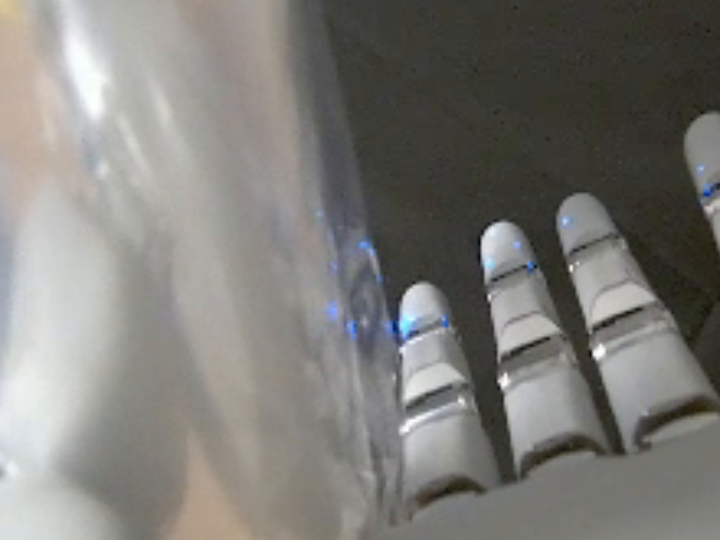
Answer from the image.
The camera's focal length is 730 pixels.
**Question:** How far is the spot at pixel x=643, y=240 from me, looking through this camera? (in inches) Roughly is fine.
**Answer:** roughly 23 inches

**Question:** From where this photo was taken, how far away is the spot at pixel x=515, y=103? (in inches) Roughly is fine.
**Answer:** roughly 26 inches

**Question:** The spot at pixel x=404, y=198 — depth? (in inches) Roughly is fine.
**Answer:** roughly 24 inches

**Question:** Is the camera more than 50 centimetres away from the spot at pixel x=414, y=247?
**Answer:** yes

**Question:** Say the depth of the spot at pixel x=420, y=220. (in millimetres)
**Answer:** roughly 603 millimetres

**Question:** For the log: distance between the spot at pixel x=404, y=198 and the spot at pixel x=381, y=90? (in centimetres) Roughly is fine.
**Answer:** roughly 11 centimetres

